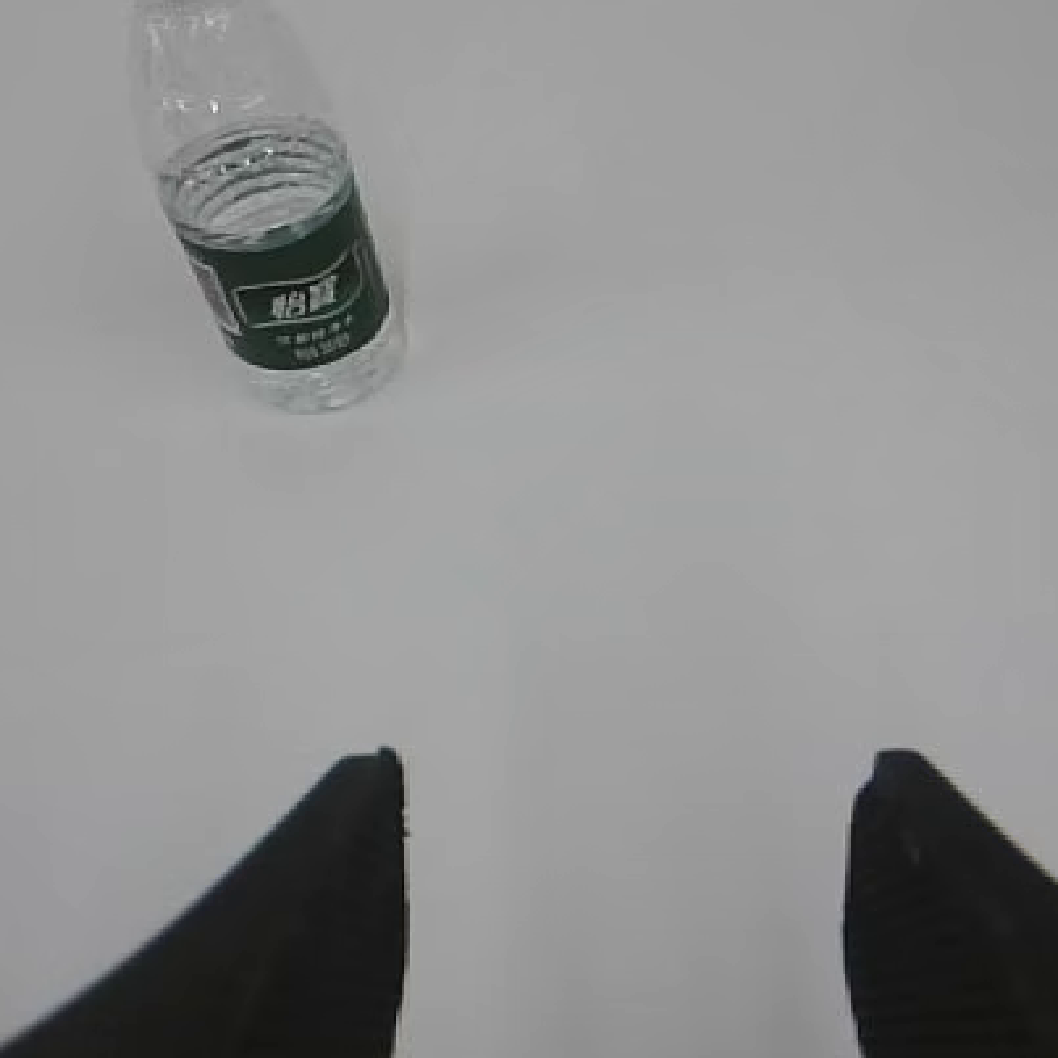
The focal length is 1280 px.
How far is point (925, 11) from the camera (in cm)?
60.3
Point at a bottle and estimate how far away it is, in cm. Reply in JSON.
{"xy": [242, 148], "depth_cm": 39.8}
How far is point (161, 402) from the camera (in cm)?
46.8
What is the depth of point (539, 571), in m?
0.415
